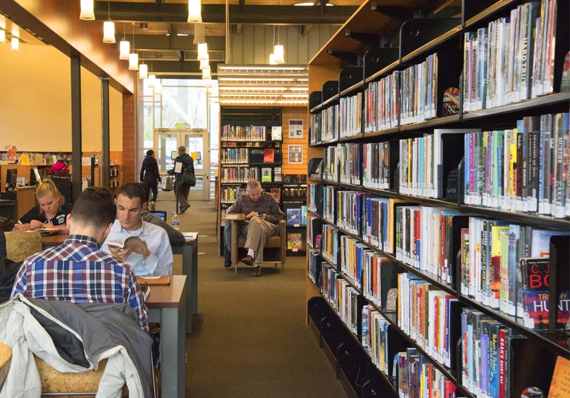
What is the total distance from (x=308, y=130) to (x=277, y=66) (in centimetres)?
228

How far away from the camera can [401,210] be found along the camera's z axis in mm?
3264

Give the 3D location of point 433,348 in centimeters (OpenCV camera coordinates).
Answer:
(65, 65, 276)

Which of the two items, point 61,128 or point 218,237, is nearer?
point 218,237

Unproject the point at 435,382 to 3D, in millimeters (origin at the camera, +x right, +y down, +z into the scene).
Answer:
(661, 805, 2801)

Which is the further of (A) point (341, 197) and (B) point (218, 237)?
(B) point (218, 237)

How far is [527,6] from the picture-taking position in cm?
197

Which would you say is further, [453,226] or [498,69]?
[453,226]

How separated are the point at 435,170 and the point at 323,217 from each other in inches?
110

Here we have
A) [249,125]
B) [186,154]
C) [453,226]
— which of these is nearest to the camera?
[453,226]

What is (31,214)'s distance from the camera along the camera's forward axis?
6.29m

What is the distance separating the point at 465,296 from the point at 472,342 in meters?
0.17

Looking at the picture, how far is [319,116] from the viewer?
5777 millimetres

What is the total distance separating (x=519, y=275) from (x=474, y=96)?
0.70 metres

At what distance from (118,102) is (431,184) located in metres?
18.4

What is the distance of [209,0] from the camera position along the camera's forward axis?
1149cm

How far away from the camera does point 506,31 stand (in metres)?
2.11

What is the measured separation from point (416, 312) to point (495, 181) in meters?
1.03

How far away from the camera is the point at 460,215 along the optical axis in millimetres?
2539

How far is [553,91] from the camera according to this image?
1823 millimetres

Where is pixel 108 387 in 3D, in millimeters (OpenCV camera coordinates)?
(-635, 679, 2303)

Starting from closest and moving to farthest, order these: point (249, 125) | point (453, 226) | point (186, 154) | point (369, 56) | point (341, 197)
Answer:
1. point (453, 226)
2. point (369, 56)
3. point (341, 197)
4. point (249, 125)
5. point (186, 154)

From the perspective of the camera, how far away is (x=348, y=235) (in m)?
4.70
